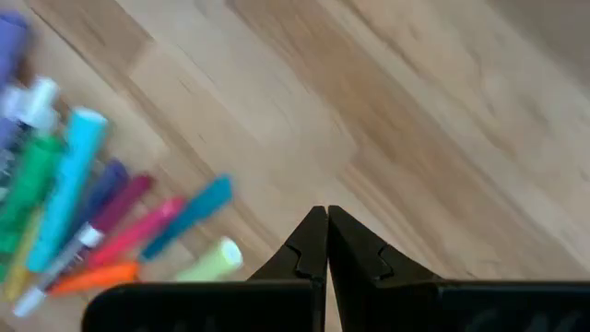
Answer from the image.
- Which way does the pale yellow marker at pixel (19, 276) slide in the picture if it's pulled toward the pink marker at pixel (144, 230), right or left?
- Right.
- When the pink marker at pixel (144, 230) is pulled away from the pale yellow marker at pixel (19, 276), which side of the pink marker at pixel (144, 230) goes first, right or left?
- Right.
